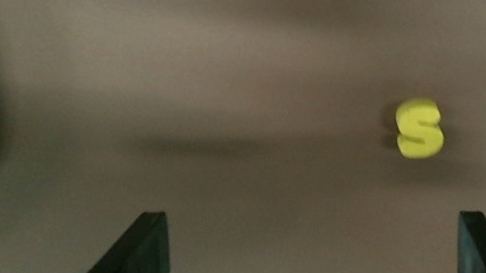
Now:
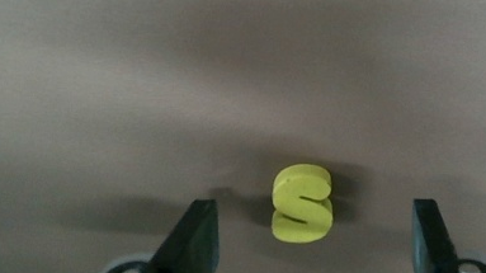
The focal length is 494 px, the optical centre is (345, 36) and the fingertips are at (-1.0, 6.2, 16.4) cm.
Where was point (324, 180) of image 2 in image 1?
[434, 109]
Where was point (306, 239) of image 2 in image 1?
[425, 154]
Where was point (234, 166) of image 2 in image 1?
[364, 103]
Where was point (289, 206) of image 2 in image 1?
[410, 130]
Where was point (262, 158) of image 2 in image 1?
[384, 95]
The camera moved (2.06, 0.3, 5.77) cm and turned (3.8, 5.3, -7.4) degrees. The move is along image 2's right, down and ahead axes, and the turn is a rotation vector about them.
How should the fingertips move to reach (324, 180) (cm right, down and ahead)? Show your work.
Same point in image 1: (434, 109)
Lens distortion: small
Without the rotation = (434, 109) rotated by (-3.8, -5.3, 7.4) degrees = (376, 150)
Parallax in x = 376 − 324 = 52 px
Pixels from centre = 376 − 345 = 31 px
Depth = (focal length × move right − pixels from centre × move ahead) / parallax = (494 × 2.06 − 31 × 5.77) / 52 = (1017.64 − 178.87) / 52 = 838.77 / 52 = 16.1 cm
Right of the camera = (x − centre x) × depth / focal length = (324 − 345) × 16.1 / 494 = -0.7 cm
Down from the camera = (y − centre y) × depth / focal length = (180 − 36) × 16.1 / 494 = 4.7 cm
From the fingertips = (right, down, depth) − fingertips = (-0.7, 4.7, 16.1) − (-1.0, 6.2, 16.4) = (0.3, -1.5, -0.3) cm
Would closing now pinch that exact spot? maybe
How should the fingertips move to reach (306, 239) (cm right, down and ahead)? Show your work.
Same point in image 1: (425, 154)
Lens distortion: small
Without the rotation = (425, 154) rotated by (-3.8, -5.3, 7.4) degrees = (362, 194)
Parallax in x = 362 − 306 = 56 px
Pixels from centre = 362 − 345 = 17 px
Depth = (focal length × move right − pixels from centre × move ahead) / parallax = (494 × 2.06 − 17 × 5.77) / 56 = (1017.64 − 98.09) / 56 = 919.55 / 56 = 16.4 cm
Right of the camera = (x − centre x) × depth / focal length = (306 − 345) × 16.4 / 494 = -1.3 cm
Down from the camera = (y − centre y) × depth / focal length = (239 − 36) × 16.4 / 494 = 6.7 cm
From the fingertips = (right, down, depth) − fingertips = (-1.3, 6.7, 16.4) − (-1.0, 6.2, 16.4) = (-0.3, 0.5, 0.0) cm
Would closing now pinch that exact spot? yes
